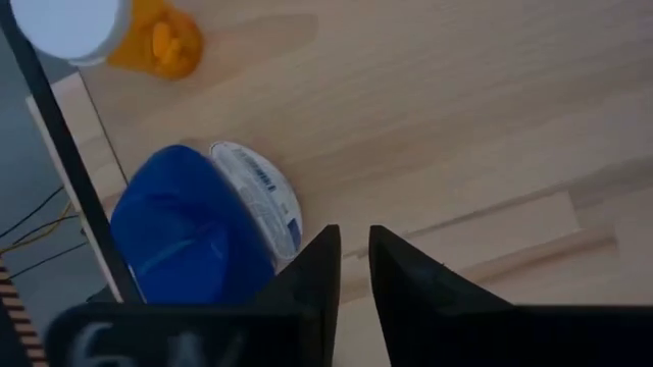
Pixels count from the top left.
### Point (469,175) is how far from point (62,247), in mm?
~1681mm

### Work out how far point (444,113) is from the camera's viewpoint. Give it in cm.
~17.1cm

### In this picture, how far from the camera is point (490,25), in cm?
~16.2cm

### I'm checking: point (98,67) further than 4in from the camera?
yes

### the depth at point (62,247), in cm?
~135.0cm

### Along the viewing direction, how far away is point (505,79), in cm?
~16.4cm

